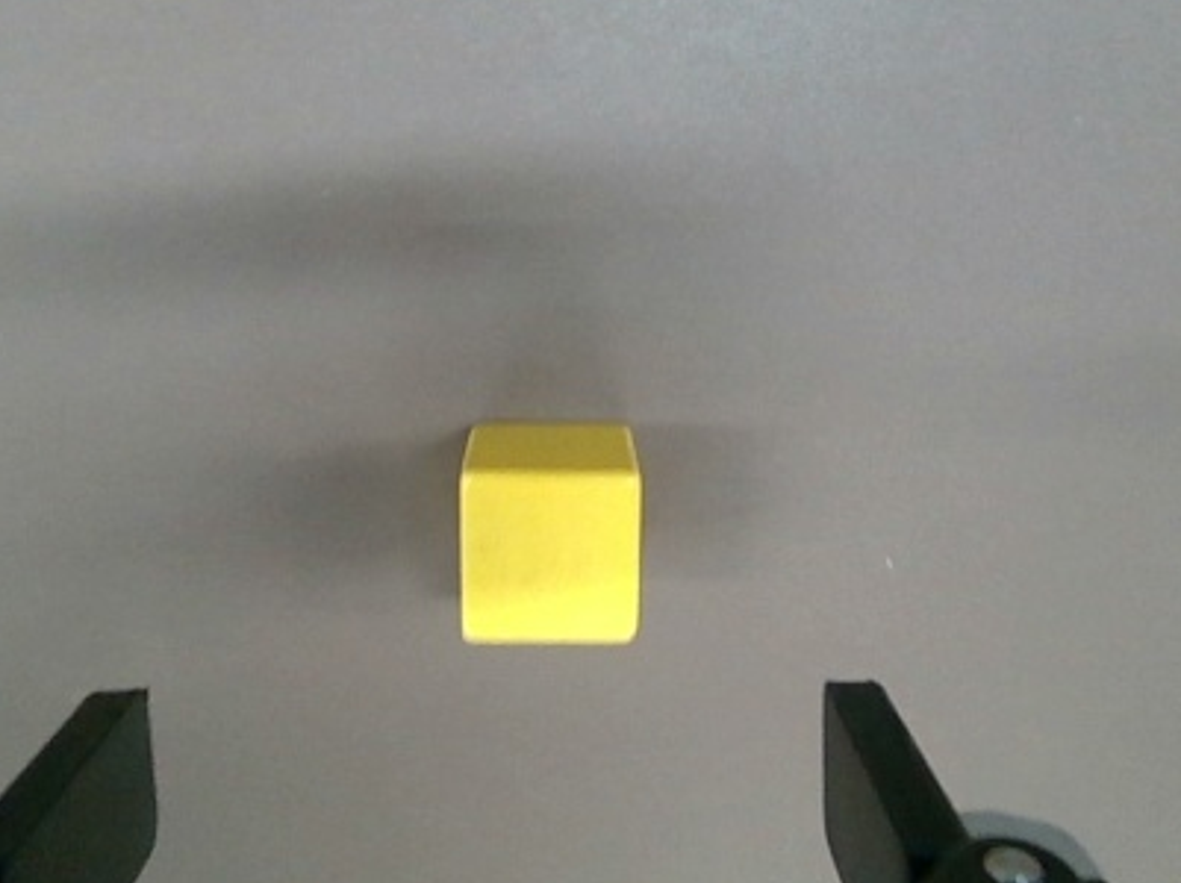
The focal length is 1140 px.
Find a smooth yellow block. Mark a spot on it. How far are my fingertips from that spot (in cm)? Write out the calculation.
Where the fingertips would meet: at (488, 704), depth ≈ 16.4 cm
Smooth yellow block: at (546, 490), depth ≈ 31.0 cm
Ahead = object depth − fingertip depth = 31.0 − 16.4 = 14.6 cm
Right of the fingertips ≈ 0.6 cm
Down from the fingertips ≈ -0.5 cm
Straight-line distance = √(ahead² + right² + down²) = √(14.6² + 0.6² + (-0.5)²) = 14.6 cm
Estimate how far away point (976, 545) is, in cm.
36.2
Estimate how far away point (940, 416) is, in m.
0.355
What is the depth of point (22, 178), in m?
0.343
